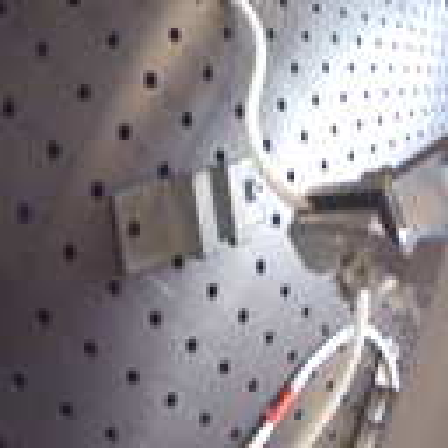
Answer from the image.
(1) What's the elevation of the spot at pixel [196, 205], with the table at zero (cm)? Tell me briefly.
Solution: It's 2.8 cm up.
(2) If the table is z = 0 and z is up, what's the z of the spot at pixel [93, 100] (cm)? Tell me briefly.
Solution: Its height is 0.0 cm.
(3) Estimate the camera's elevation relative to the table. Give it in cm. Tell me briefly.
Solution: The camera is at 16.5 cm.
